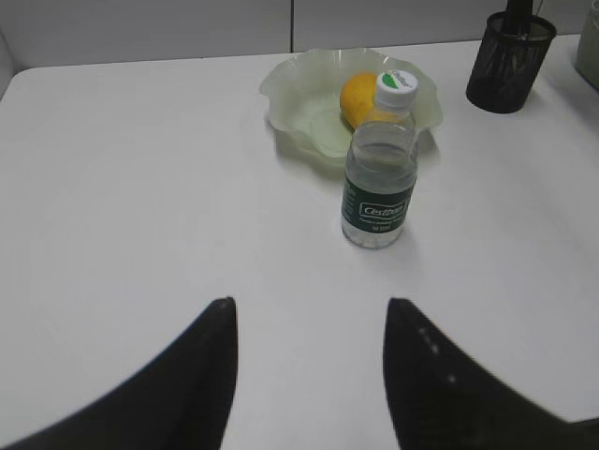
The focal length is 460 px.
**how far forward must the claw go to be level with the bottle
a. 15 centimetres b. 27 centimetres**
b

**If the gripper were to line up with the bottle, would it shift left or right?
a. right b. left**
a

